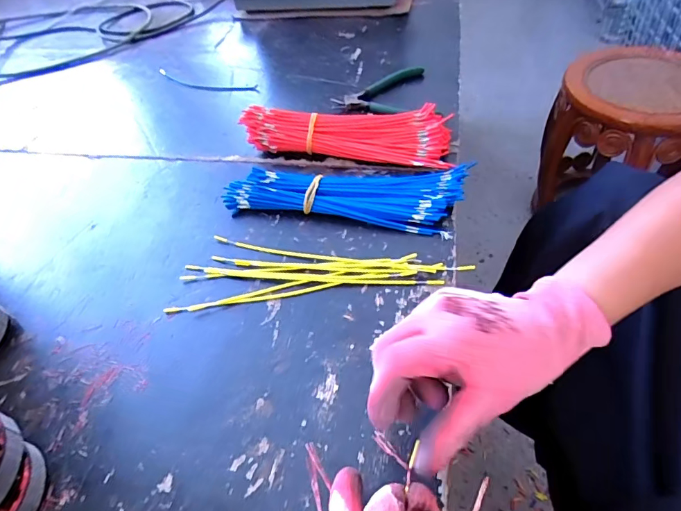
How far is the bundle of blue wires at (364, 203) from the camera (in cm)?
47.6
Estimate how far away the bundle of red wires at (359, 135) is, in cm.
53.9
